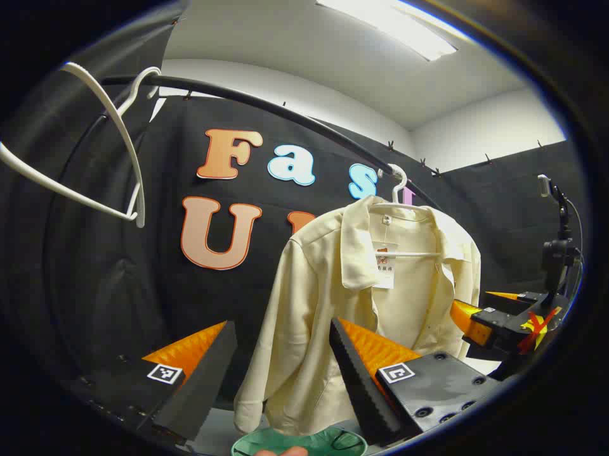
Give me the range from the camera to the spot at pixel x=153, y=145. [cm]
67.6 cm.
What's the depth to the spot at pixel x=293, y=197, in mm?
826 mm.
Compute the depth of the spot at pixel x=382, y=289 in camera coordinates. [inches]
12.5 in.
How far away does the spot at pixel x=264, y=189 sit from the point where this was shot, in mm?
801 mm.
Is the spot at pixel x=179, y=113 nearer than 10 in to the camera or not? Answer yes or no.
No.
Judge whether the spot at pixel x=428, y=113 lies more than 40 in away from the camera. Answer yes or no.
Yes.
